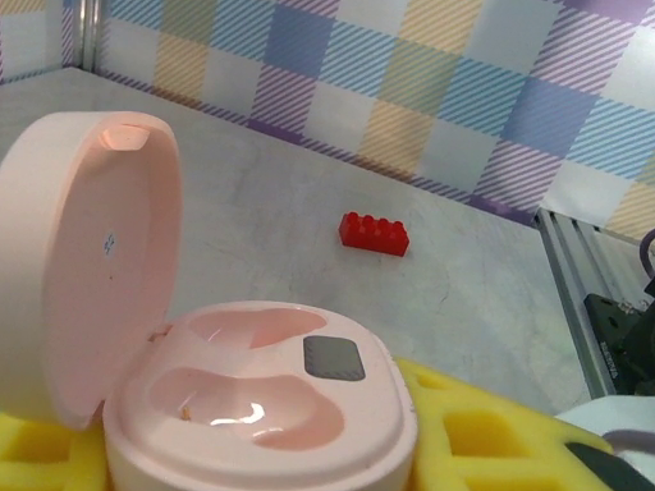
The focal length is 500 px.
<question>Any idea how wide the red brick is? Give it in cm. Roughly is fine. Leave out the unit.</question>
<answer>4</answer>
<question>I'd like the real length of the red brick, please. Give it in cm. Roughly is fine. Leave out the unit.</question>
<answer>7</answer>
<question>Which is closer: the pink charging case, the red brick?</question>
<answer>pink charging case</answer>
